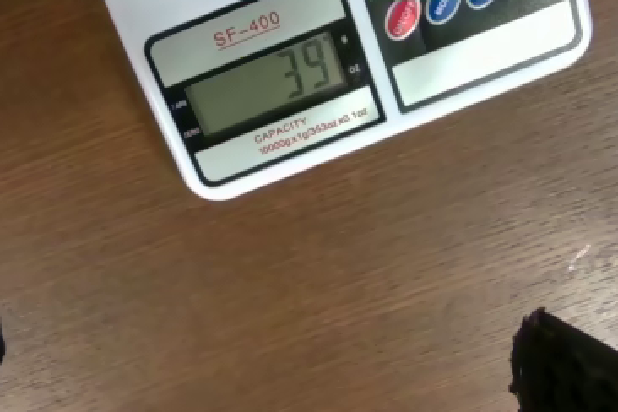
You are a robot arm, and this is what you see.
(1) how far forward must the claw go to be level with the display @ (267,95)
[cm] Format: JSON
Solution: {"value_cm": 10.5}
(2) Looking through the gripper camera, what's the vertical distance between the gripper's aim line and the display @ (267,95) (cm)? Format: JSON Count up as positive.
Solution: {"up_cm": 0.5}
